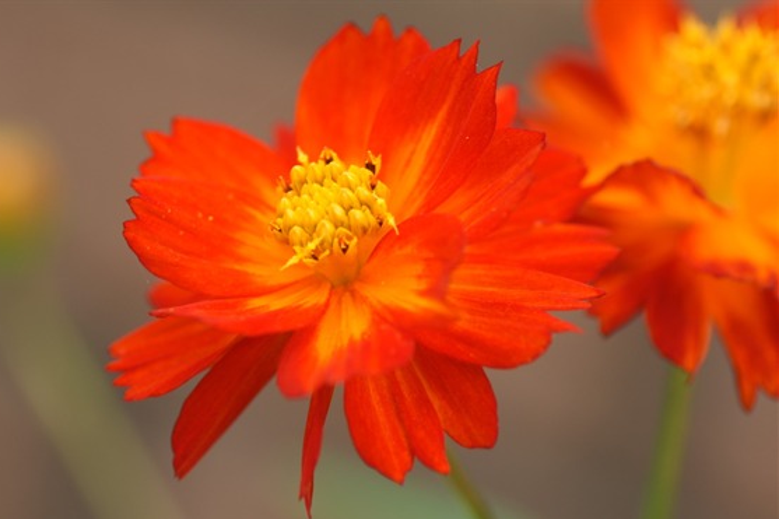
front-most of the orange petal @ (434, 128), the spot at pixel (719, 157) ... the orange petal @ (434, 128)
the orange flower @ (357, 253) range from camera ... 0.191 meters
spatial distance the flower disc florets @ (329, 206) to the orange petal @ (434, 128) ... 0.013 meters
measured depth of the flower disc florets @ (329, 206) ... 0.191 meters
